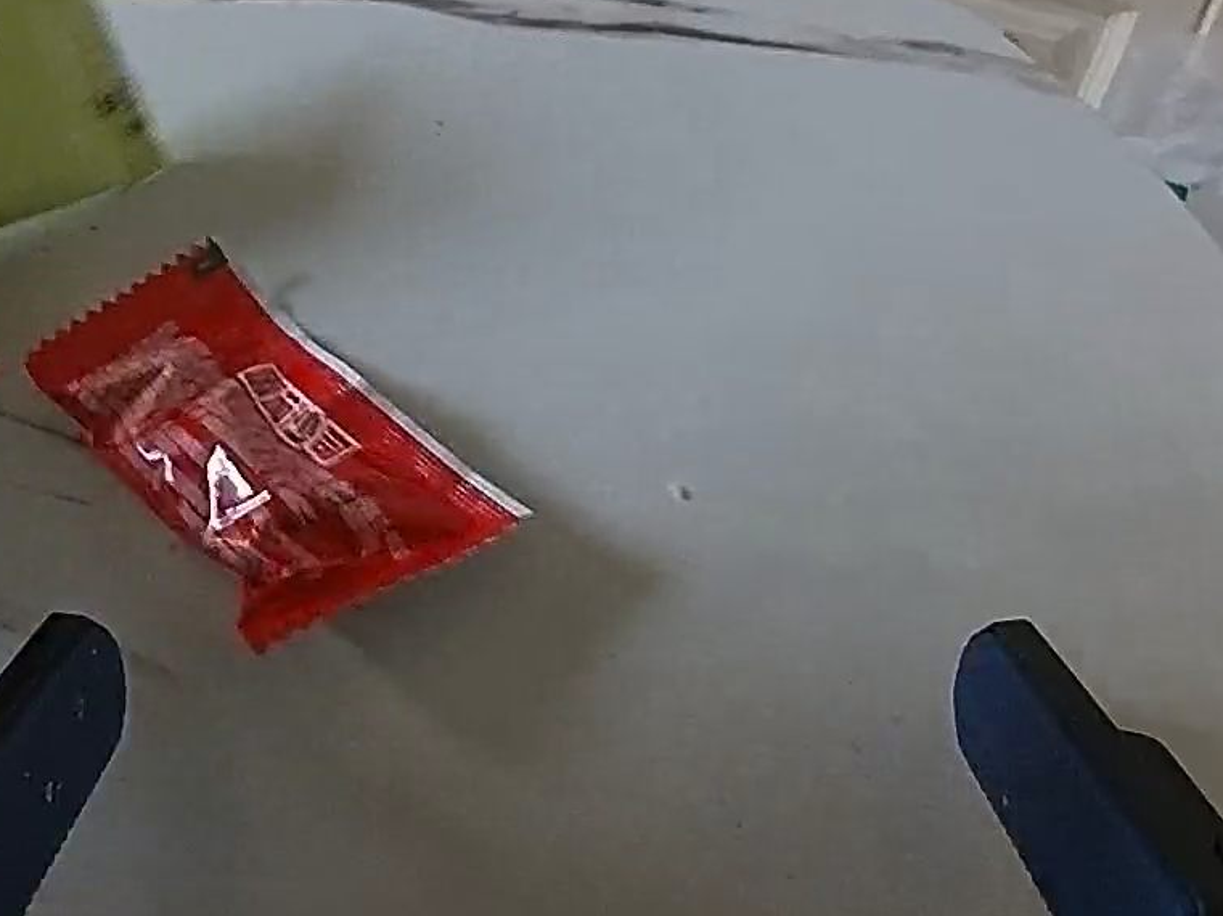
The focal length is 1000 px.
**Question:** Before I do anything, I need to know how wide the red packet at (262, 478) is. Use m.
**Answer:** Approx. 0.035 m.

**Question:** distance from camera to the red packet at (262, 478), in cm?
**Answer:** Approx. 13.3 cm.

